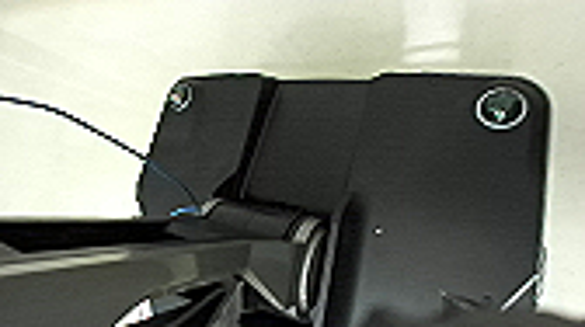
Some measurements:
The point at <179, 252> is how far from the camera, in millimetres? No need to be exact. Leave out the unit.
Answer:
224
The point at <485, 43> is how far from the camera, in millimetres? No need to be exact. Leave out the unit.
Answer:
675
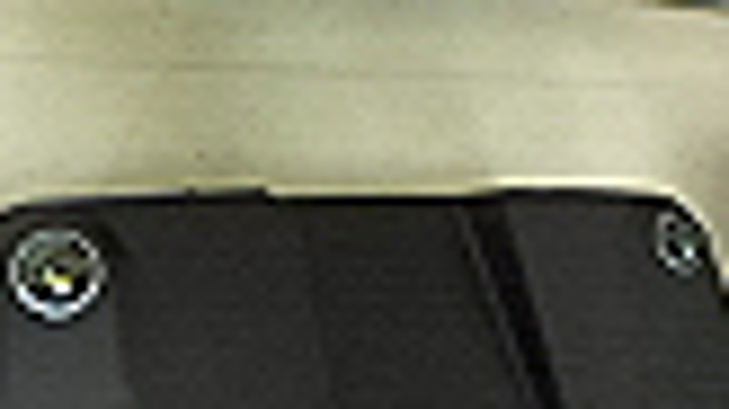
The point at <271, 22> is how far from the camera, in millimetres? No need to be exact. Leave out the unit.
Answer:
964
The point at <306, 120> is how far from the camera, in millimetres? No need to be exact. Leave out the unit.
Answer:
947
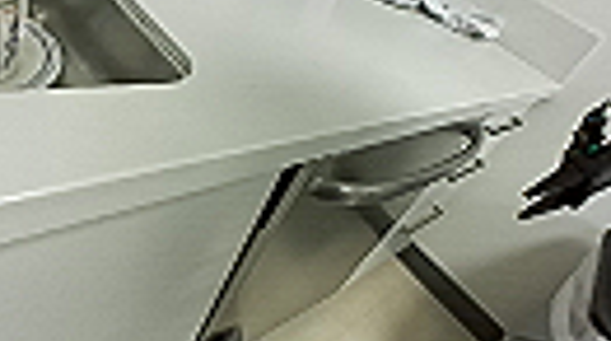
The point at <454, 338> is how far from the camera, in millimetres? No need to be exact. Leave out the unit.
Answer:
1582
The point at <366, 287> is how far from the camera, in millimetres? No need to be exact. Leave out the unit.
Answer:
1599
